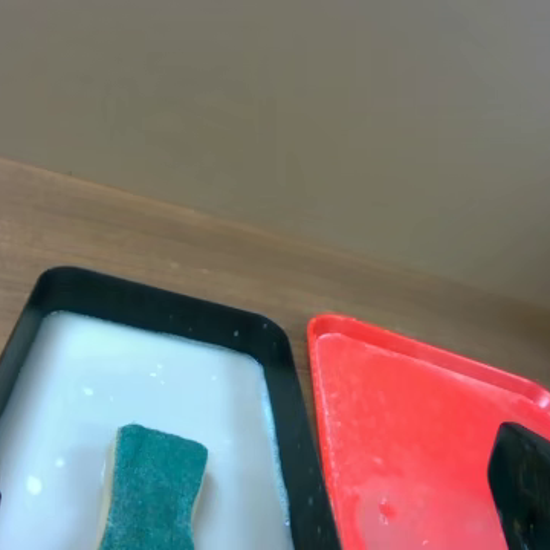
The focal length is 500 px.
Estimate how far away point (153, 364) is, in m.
0.357
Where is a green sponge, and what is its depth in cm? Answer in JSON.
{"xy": [156, 460], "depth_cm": 25.9}
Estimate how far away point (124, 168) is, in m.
0.581
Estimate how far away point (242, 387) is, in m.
0.369
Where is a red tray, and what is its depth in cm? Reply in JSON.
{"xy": [414, 404], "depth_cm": 43.0}
